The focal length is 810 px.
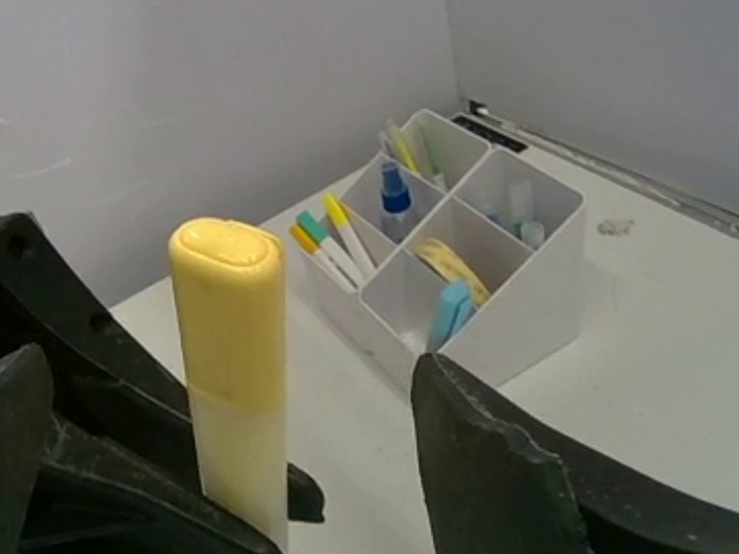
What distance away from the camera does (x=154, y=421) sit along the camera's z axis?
0.217m

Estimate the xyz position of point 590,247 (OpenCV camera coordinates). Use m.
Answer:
(0.191, -0.026, 0.736)

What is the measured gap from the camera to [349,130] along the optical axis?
920 millimetres

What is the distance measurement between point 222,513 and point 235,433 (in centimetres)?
3.3

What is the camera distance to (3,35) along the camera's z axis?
2.146 ft

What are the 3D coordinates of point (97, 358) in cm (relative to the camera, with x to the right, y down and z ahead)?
(-7.6, 2.3, 21.7)

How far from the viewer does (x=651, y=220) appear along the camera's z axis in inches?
29.46

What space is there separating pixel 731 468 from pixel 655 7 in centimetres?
39.0

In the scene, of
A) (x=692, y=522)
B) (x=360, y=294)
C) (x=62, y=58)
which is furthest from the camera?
(x=62, y=58)

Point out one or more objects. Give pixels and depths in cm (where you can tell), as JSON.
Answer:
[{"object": "tray", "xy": [510, 317], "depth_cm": 58.5}, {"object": "bottle", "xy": [393, 195], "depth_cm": 65.6}, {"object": "ring", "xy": [448, 263]}]

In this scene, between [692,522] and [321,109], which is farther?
[321,109]

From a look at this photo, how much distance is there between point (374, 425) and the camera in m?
0.620

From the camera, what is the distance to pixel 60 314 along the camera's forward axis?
217 millimetres

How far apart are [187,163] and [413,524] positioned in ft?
1.464

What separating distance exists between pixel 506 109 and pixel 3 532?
878 millimetres

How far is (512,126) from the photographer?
935 millimetres

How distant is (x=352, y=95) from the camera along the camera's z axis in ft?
2.955

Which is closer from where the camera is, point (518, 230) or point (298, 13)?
point (518, 230)
